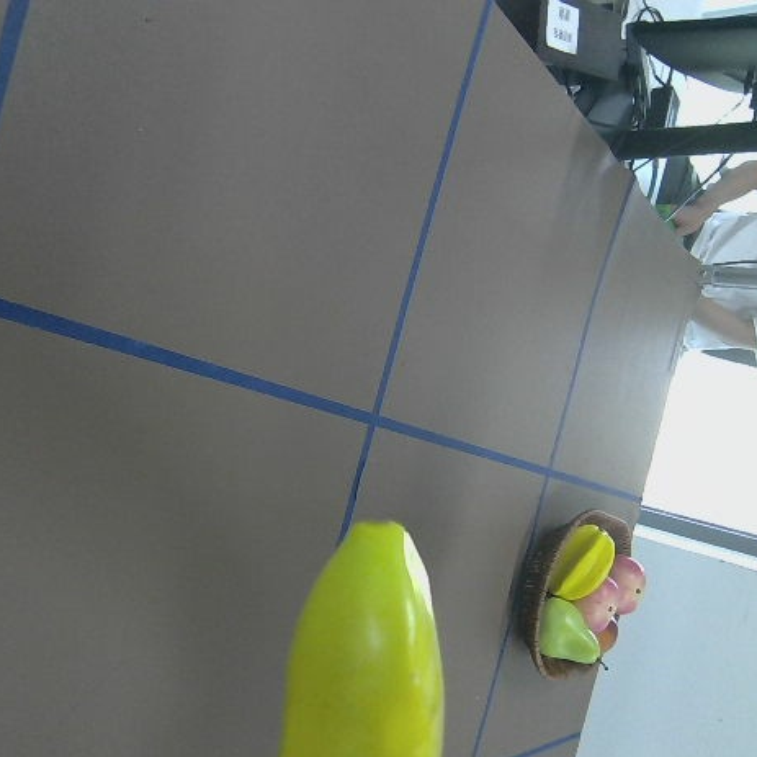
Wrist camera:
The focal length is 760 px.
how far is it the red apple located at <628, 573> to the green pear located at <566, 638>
15.7 cm
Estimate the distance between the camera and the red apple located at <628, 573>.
104.0 cm
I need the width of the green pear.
6.0 cm
